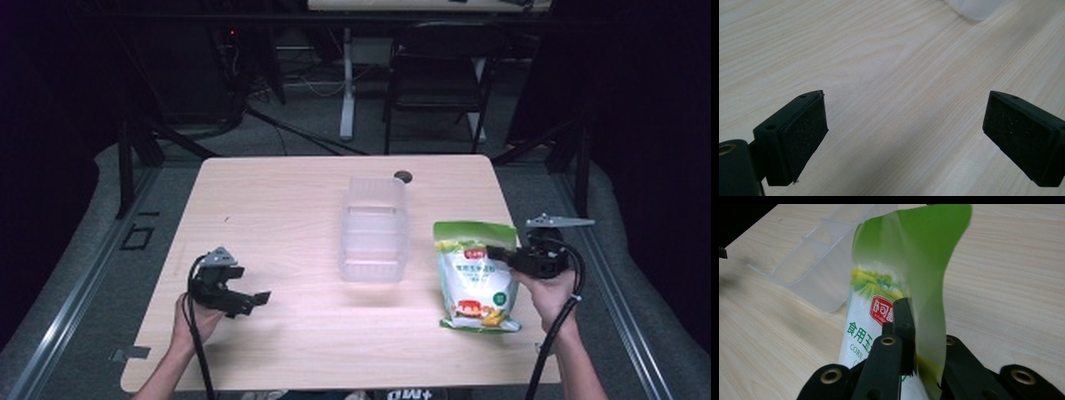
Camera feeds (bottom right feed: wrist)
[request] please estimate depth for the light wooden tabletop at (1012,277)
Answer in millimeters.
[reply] Around 232 mm.
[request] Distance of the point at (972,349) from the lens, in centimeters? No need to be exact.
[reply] Looks like 20 cm.
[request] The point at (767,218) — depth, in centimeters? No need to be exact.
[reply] Approximately 56 cm.
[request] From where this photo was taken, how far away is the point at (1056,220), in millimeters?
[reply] It's 262 mm away.
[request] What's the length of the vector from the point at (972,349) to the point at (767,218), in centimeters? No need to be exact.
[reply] Close to 68 cm.
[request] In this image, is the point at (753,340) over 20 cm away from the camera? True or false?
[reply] True.
